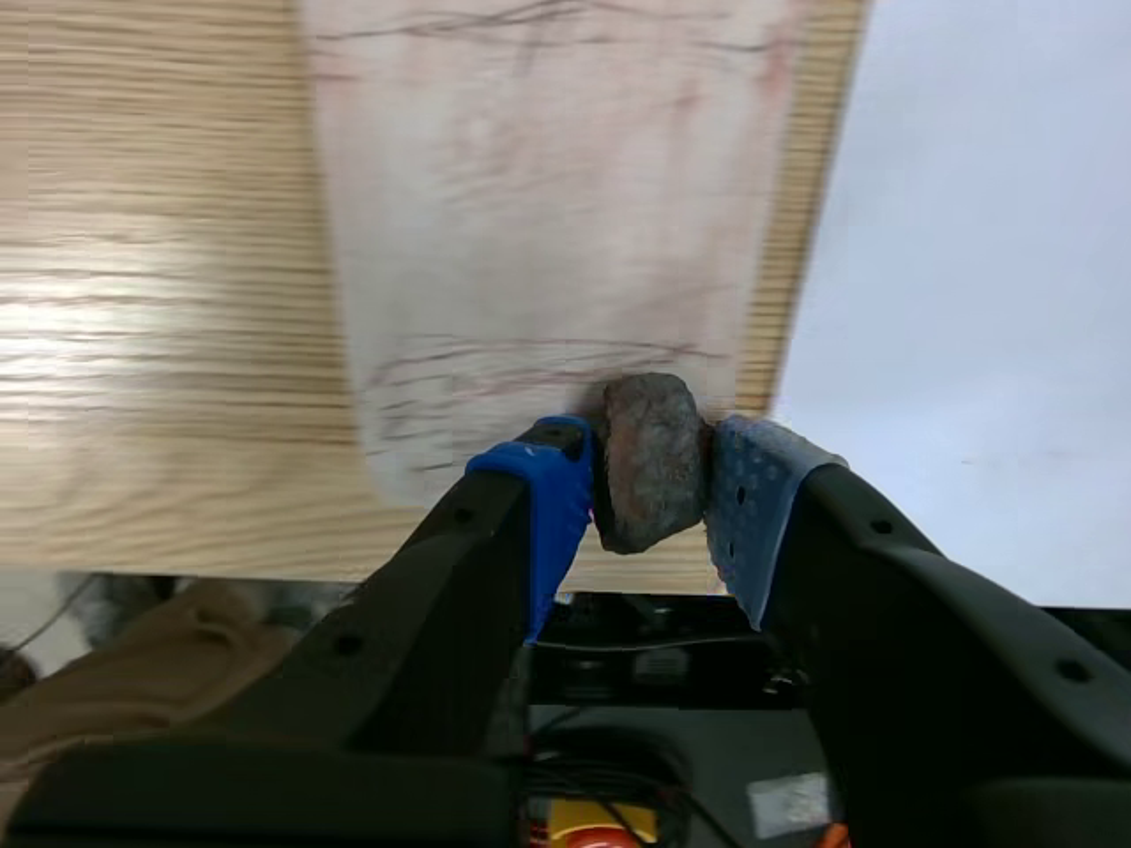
Q1. the brownish-red mineral at (652, 444), width
Report lengths in centimeters. A rough figure will do.
A1. About 2 centimeters

Q2. Which is farther out, the whitish streak plate at (550, 196) or the brownish-red mineral at (652, 444)?
A2. The brownish-red mineral

